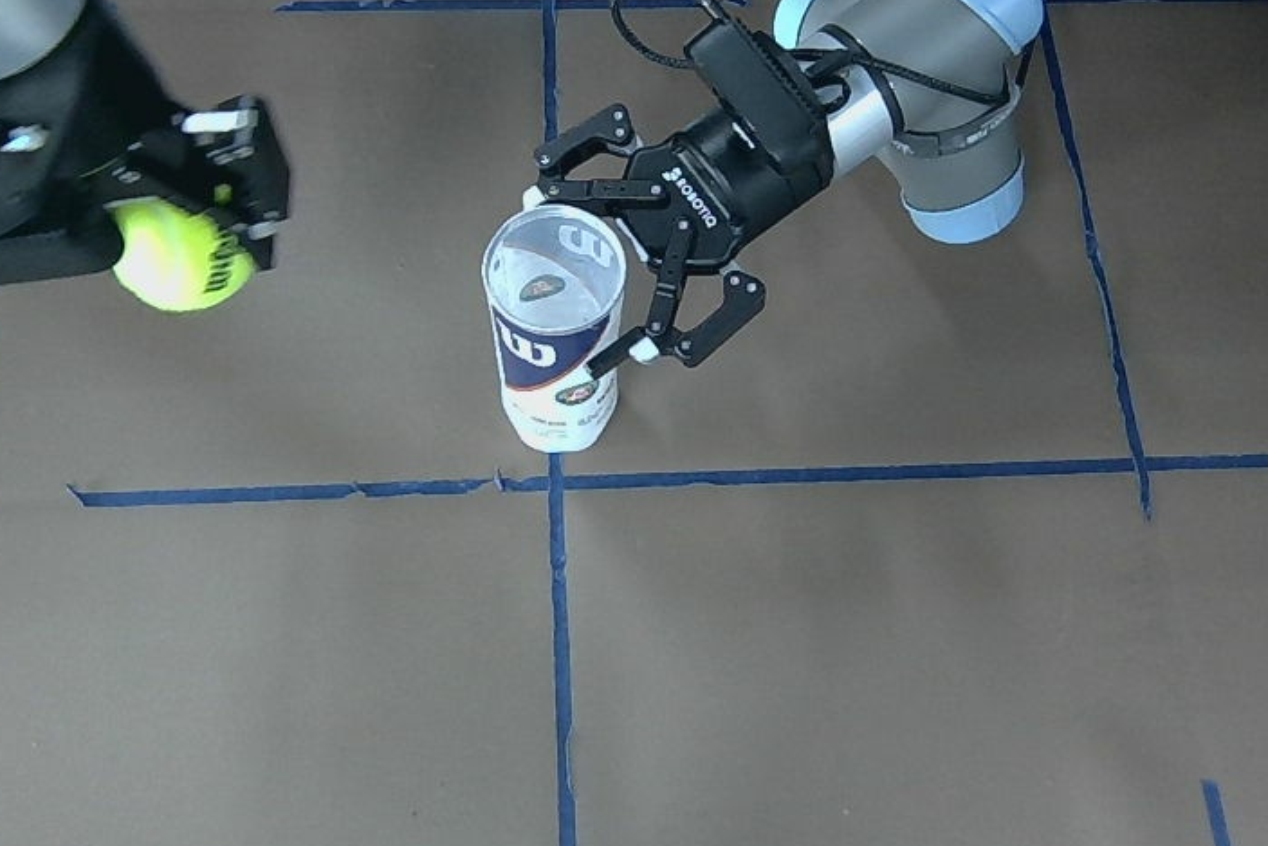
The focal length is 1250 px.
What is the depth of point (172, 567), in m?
0.800
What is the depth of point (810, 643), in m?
0.800
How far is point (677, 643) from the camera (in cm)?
79.5
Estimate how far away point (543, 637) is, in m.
0.793
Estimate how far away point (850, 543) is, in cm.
82.7
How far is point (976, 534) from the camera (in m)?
0.836
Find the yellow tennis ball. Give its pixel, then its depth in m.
(174, 258), 0.569 m
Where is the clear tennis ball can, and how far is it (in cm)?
(556, 275), 75.6 cm
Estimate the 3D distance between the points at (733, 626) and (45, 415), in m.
0.479
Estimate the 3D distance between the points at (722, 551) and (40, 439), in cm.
46.0
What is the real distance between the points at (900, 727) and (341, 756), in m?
0.346
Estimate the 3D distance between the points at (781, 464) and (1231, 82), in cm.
50.2
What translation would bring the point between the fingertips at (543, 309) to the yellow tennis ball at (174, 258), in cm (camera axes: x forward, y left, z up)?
-12.2, 15.9, 2.1
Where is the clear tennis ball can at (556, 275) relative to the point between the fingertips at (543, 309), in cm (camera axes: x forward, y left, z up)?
6.4, -0.3, 2.2
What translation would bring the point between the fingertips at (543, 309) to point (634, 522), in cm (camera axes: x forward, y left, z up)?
13.0, -4.9, -13.8
